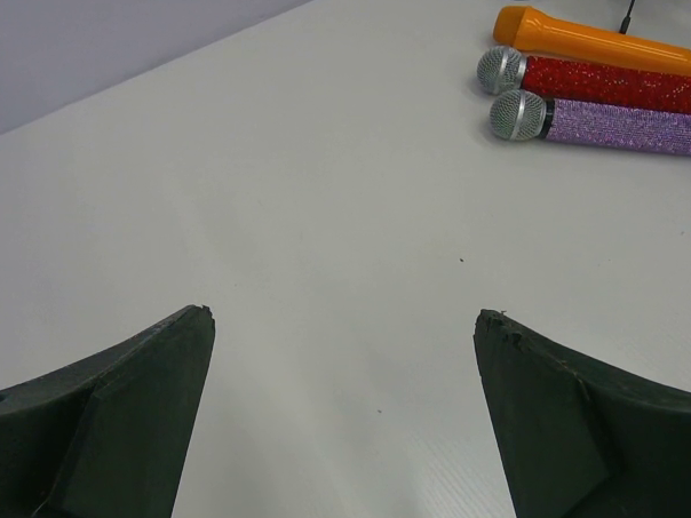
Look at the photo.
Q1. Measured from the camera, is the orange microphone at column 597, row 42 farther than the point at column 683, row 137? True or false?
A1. True

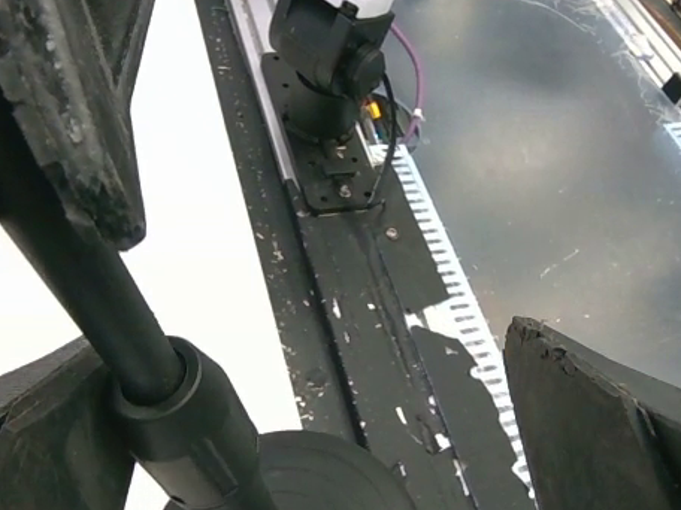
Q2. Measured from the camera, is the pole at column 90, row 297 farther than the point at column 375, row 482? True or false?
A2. False

